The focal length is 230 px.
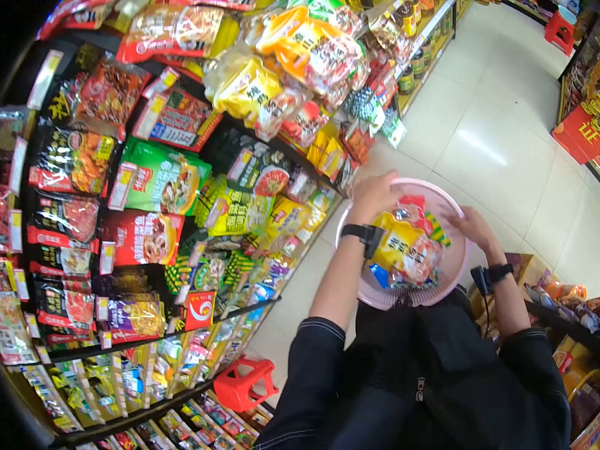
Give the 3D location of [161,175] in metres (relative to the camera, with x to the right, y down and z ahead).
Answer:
(-0.368, -0.131, 0.521)

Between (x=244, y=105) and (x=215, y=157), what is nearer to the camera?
(x=244, y=105)

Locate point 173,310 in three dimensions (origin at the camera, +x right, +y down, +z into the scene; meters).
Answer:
(-0.555, 0.358, 0.841)

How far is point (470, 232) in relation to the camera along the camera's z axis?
15.60 inches

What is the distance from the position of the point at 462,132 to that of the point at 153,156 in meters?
1.634

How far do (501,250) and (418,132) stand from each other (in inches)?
47.52

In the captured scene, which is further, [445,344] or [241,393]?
[241,393]

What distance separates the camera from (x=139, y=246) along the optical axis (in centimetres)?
56.7

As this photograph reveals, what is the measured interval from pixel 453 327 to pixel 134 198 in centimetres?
79.1

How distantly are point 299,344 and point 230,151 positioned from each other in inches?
25.53

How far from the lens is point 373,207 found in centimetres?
43.4

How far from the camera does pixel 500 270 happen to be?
0.334 m

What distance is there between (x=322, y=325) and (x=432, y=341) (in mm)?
184

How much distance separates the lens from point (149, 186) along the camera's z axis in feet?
1.689

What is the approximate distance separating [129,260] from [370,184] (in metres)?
0.711

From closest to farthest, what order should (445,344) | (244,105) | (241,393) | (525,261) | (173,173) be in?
(445,344) < (244,105) < (173,173) < (525,261) < (241,393)

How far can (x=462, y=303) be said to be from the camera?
0.446 meters

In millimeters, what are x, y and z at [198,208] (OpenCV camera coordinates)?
(-359, -58, 760)

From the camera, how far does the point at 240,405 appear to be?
1.269m

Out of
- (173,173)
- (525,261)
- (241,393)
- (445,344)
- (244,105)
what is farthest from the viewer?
(241,393)

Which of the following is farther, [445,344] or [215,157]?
[215,157]

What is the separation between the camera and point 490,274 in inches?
14.00

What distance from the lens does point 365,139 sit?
4.015 feet
